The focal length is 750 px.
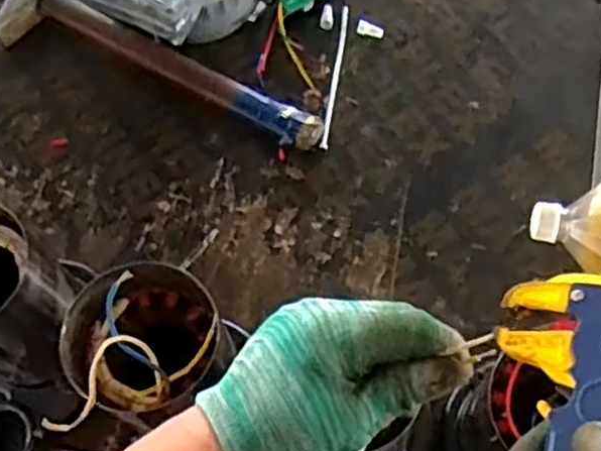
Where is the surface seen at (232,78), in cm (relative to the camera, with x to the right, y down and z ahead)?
(-6.1, -13.4, 71.0)

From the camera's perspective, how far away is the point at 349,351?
1.171 feet

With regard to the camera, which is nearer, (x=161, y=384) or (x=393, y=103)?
(x=161, y=384)

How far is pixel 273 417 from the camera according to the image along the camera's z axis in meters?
0.352

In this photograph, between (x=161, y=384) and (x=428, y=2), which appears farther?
(x=428, y=2)

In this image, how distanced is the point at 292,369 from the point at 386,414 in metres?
0.053

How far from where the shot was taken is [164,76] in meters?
0.705

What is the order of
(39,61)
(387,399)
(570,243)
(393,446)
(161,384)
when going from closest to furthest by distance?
(387,399)
(161,384)
(393,446)
(570,243)
(39,61)

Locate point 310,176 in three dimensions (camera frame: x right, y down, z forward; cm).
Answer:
(0.9, -4.3, 66.9)

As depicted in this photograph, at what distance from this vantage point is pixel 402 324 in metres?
0.364

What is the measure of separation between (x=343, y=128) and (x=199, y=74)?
0.455ft

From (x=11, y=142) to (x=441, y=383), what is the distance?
1.617 ft

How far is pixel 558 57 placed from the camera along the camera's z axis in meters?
0.697

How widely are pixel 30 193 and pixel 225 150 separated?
0.570ft

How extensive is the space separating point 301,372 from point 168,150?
376mm

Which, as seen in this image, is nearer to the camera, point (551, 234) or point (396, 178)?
point (551, 234)

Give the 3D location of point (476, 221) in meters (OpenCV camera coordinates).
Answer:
(0.152, -0.003, 0.638)

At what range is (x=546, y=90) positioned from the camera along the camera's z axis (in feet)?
2.242

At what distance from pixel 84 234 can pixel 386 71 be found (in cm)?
31.0

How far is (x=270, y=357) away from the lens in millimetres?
364

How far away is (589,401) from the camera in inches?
12.55

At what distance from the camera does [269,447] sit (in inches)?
13.83

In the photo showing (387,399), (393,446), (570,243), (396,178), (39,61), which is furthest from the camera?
(39,61)
